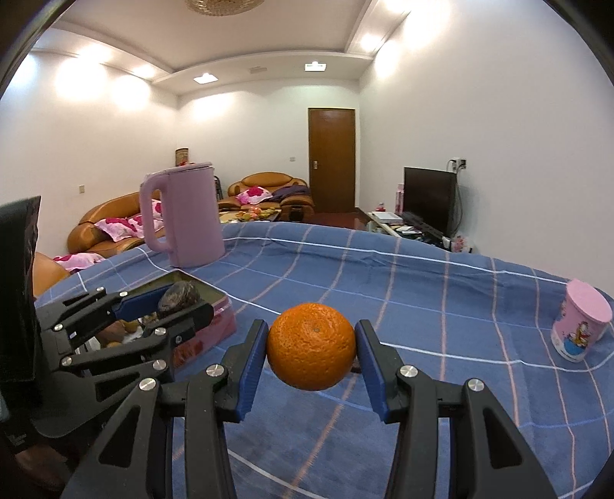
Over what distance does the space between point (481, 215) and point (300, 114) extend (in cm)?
376.5

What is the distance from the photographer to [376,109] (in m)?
2.857

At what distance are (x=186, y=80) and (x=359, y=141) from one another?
137.65 inches

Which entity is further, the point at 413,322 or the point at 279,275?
the point at 279,275

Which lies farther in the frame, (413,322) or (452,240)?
(452,240)

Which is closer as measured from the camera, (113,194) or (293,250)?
(293,250)

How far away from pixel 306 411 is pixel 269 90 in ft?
15.757

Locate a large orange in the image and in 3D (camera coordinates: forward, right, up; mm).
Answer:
(312, 345), at (100, 1, -36)

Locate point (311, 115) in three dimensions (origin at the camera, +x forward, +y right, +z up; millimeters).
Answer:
(3752, 30, 2749)

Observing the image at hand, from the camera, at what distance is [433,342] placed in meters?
0.245

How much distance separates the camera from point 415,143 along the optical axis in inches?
76.60

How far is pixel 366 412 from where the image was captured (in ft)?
0.561

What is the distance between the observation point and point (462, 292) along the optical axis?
0.309 metres

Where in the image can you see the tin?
(220,297)

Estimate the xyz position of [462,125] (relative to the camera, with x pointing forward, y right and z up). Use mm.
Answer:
(1179, 1071, 969)

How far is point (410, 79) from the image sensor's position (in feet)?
5.559

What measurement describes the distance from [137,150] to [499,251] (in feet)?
14.374

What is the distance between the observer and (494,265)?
30.7 cm

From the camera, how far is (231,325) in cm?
27.2
